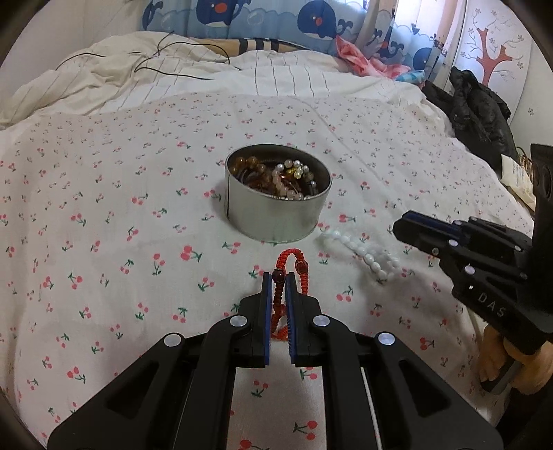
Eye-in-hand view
Tell me how far into the scene pixel <179, 132> sits, measured from the camera.
Answer: 254 mm
At what distance from the camera does the round metal tin located at <277, 217> appear?
Answer: 162 mm
i need the depth for the cherry-print bedsheet located at <104, 208>
Answer: 160 mm
Determine whether the rumpled striped duvet located at <172, 69> is positioned at a distance of less than 200 mm from the camera.
Answer: No
What's the z-distance of pixel <206, 277> from the camera?
Answer: 147 mm
